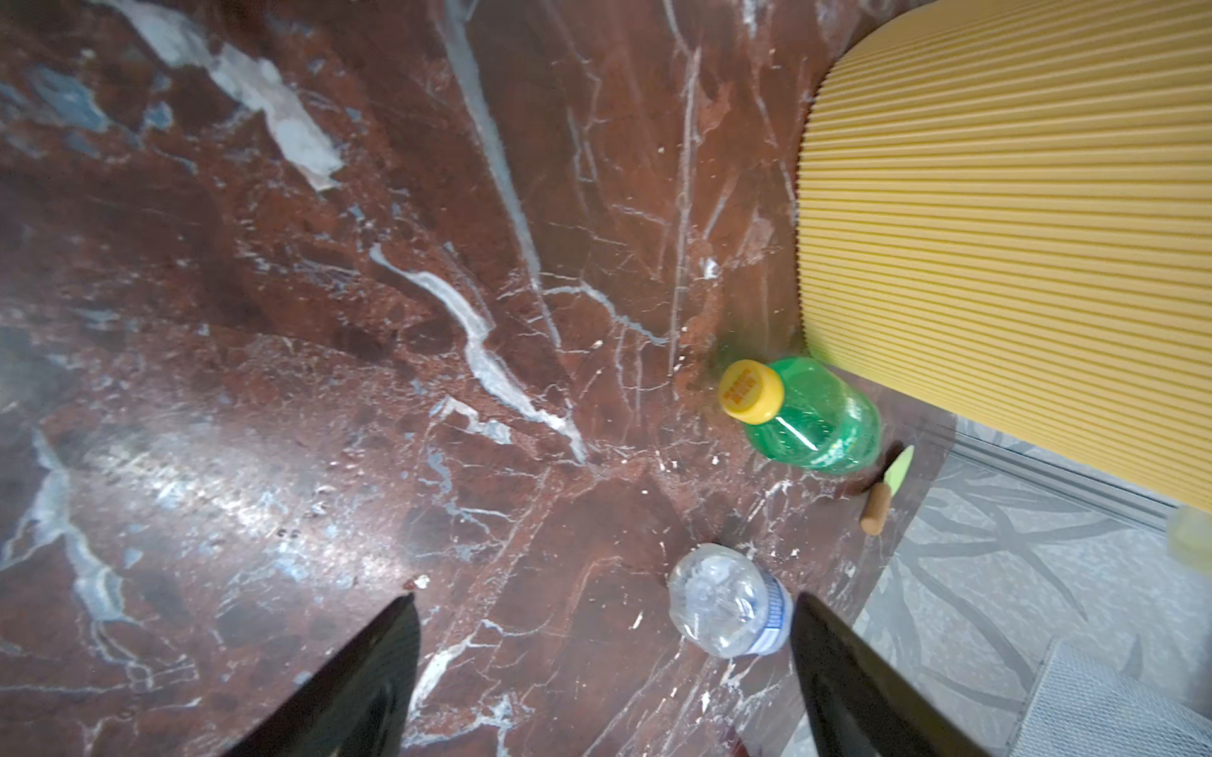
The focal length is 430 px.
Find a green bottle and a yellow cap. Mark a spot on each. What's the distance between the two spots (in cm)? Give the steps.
Green bottle: pixel (810, 419), depth ≈ 23.8 cm
Yellow cap: pixel (751, 385), depth ≈ 21.9 cm
Gap in the image plane ≈ 4.3 cm
Depth gap = 23.8 − 21.9 = 1.9 cm
Total distance = √(gap in the image plane² + depth gap²) = √(4.3² + 1.9²) = 4.7 cm
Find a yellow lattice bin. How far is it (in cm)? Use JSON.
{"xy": [1007, 151], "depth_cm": 17.6}
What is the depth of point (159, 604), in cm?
12.4
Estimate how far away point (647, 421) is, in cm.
23.4
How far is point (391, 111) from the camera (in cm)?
12.4
